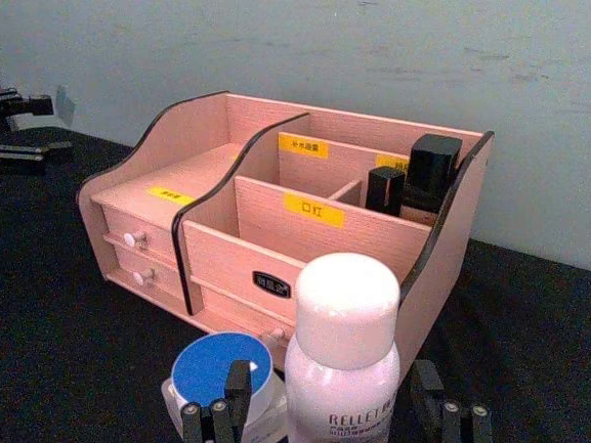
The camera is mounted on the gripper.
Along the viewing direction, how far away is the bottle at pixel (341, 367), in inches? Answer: 5.3 in, roughly.
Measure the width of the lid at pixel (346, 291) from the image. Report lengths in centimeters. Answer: Looks like 3.3 cm.
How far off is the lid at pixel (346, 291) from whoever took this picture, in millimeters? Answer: That's 129 mm.
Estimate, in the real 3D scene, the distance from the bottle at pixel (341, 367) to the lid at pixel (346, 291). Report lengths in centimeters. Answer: 2.7 cm or so.
